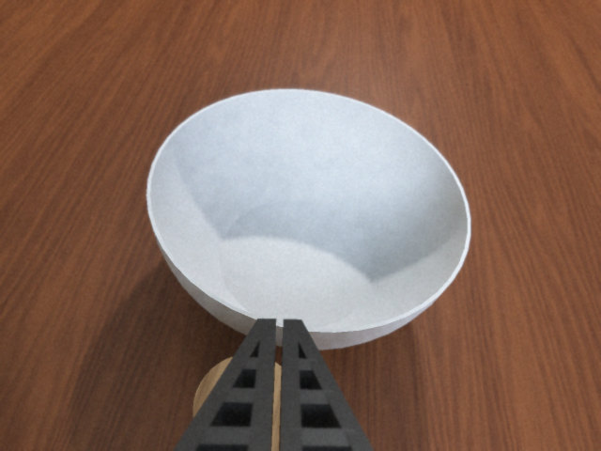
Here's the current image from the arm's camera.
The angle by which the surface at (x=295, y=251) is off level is 0 deg.
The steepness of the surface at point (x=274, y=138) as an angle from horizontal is 65 deg.
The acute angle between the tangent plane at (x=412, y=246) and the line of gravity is 32 deg.
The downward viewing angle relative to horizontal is 50 deg.
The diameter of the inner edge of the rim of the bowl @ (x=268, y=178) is 11.9 cm.
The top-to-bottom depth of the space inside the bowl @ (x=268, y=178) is 4.9 cm.
